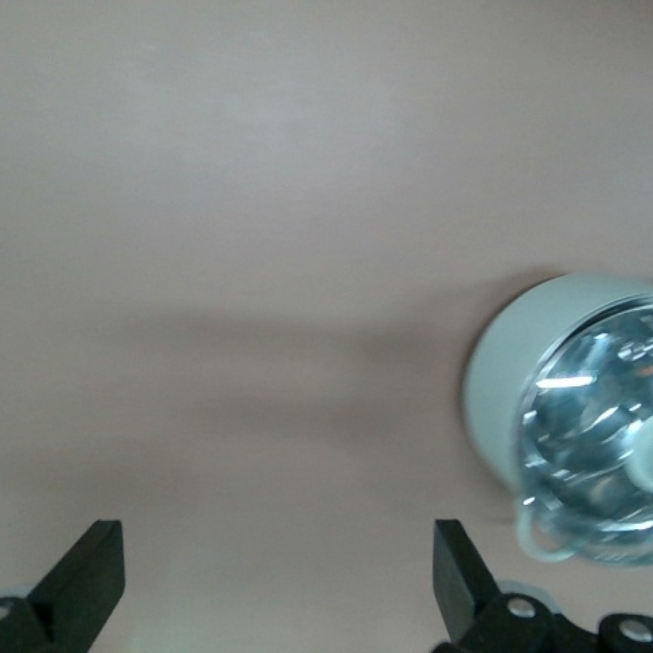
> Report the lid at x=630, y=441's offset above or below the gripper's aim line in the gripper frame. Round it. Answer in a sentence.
The up/down offset of the lid at x=630, y=441 from the tool axis, in the gripper frame, is 5cm down.
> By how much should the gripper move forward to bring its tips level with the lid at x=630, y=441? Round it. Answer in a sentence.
Moving straight along its axis, the tool tip reaches the level of the lid at x=630, y=441 after 27cm.
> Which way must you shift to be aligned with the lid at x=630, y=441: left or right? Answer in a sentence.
For alignment with the lid at x=630, y=441, the direction of travel is right.
